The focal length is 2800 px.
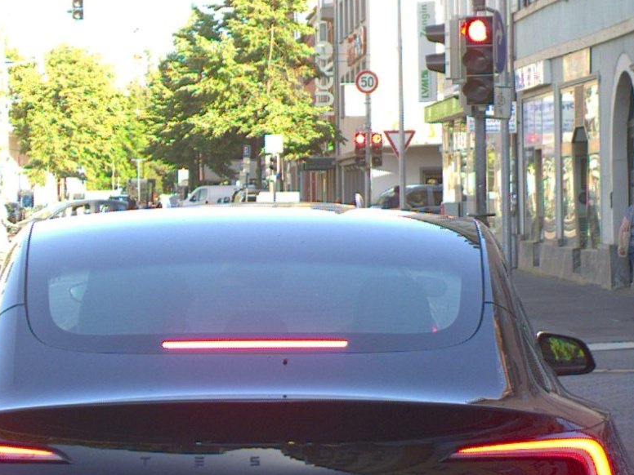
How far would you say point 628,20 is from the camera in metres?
43.5

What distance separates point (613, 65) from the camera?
4510 cm

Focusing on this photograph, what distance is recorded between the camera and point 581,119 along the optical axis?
49294 mm

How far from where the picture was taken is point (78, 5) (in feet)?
212

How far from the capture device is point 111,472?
5732 millimetres

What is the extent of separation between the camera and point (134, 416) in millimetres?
5804

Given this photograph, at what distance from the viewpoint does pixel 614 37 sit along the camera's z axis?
44842mm
